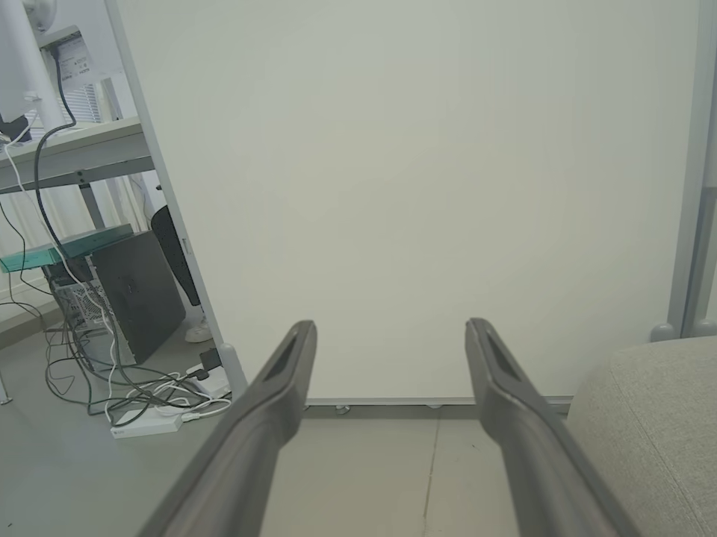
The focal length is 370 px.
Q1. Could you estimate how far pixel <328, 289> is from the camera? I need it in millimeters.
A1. 782 mm

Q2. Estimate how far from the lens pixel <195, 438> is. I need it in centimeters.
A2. 95.3 cm

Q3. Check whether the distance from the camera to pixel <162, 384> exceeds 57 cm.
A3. yep

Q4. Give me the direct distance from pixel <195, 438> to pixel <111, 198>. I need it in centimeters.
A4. 262.8 cm

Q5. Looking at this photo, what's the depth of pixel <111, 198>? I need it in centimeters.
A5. 290.7 cm

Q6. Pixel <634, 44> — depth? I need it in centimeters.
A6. 52.4 cm

